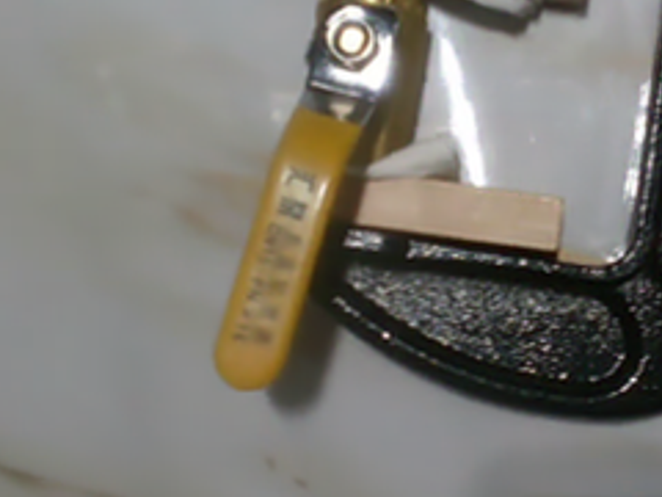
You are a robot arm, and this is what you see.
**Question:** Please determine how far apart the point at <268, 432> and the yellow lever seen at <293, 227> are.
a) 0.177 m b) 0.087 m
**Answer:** b

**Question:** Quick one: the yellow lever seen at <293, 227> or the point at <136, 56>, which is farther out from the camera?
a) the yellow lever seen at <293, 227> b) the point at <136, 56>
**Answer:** b

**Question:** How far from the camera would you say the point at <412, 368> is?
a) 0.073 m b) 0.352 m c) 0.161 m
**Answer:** b

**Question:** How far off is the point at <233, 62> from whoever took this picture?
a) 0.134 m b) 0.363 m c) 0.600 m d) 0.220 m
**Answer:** b

